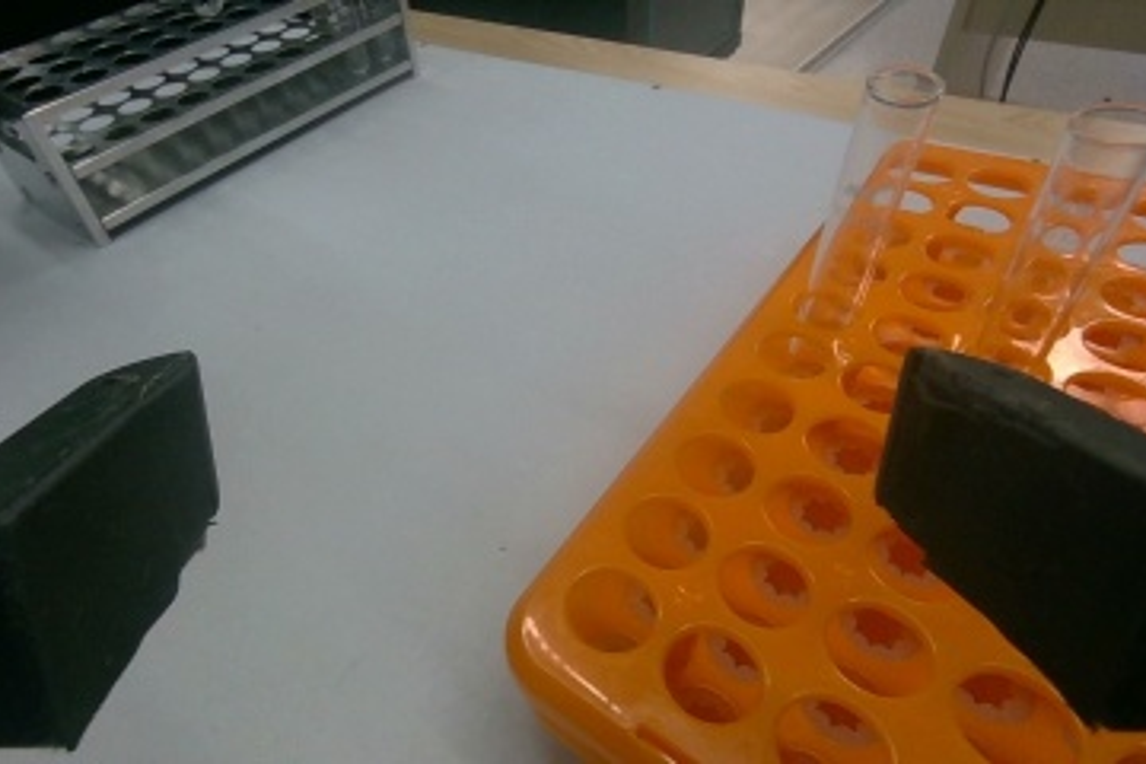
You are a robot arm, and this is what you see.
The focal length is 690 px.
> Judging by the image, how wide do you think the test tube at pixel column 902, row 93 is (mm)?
14 millimetres
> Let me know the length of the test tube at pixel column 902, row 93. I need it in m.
0.071 metres
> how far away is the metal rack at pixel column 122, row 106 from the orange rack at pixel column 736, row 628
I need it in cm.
37.4 centimetres
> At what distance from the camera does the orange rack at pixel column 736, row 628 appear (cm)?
13.7 centimetres
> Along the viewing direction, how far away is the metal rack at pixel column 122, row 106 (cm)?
35.2 centimetres
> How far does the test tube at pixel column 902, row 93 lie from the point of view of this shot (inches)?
5.7 inches
